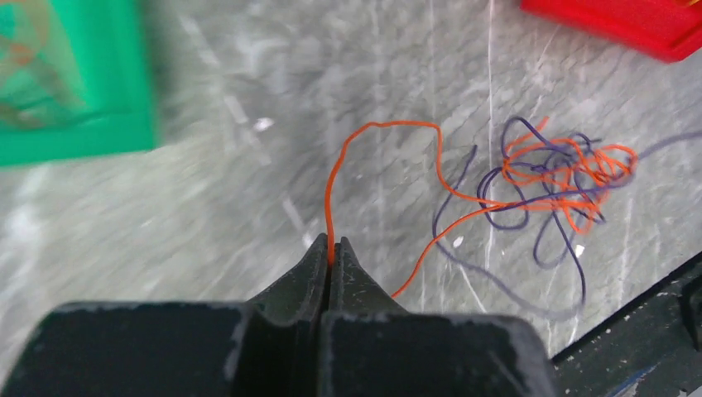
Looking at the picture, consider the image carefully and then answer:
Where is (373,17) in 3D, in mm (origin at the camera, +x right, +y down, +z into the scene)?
(13, -100, 194)

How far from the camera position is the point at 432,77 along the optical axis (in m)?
0.209

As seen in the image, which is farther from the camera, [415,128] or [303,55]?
[415,128]

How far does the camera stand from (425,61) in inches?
8.12

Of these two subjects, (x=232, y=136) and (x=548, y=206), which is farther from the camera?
(x=548, y=206)

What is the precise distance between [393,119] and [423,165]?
0.112 feet

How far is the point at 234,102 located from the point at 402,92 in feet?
0.306

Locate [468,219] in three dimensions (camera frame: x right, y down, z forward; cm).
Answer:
(7.7, 1.2, 23.4)

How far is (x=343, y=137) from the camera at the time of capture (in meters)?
0.201

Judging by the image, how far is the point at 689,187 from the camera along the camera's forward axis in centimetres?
28.7

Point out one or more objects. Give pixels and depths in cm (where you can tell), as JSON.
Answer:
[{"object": "green bin", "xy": [84, 141], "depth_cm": 12.3}, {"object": "marbled table", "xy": [249, 124], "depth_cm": 18.6}, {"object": "red bin", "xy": [630, 25], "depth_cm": 19.8}, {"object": "orange cable", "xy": [329, 194]}]

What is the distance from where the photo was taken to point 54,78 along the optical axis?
0.123 meters

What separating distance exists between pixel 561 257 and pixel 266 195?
218 mm

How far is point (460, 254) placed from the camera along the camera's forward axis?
23.8cm

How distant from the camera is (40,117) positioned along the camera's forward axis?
0.116 metres

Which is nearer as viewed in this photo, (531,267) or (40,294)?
(40,294)

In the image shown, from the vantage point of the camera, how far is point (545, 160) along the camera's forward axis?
0.796 ft

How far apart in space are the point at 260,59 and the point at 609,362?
356mm
